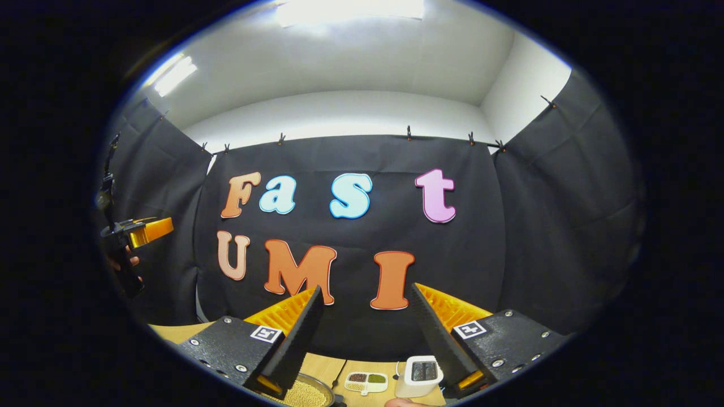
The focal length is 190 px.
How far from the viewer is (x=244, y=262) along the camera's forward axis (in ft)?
2.239

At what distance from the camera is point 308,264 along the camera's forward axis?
673mm

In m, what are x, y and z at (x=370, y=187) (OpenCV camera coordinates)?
(0.031, -0.102, 0.811)

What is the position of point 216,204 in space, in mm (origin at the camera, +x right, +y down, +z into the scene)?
(-846, -22, 786)

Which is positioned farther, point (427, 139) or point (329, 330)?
point (427, 139)

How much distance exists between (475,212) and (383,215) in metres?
0.419

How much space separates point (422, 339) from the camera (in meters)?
0.538

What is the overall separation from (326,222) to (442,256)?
505 millimetres

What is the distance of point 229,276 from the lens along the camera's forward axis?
659 mm

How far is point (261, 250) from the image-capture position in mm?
703

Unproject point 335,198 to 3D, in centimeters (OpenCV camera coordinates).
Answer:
(-12.2, -4.5, 78.7)

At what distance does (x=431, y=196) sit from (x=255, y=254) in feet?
2.801

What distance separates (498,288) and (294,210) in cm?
99.5

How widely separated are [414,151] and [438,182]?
0.244 meters

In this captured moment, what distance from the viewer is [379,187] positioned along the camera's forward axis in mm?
812

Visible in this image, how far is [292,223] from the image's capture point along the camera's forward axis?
74.3 centimetres

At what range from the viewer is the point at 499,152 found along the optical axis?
2.510 ft

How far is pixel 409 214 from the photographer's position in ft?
2.449

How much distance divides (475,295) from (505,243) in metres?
0.288

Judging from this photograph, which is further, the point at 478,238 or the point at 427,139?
the point at 427,139
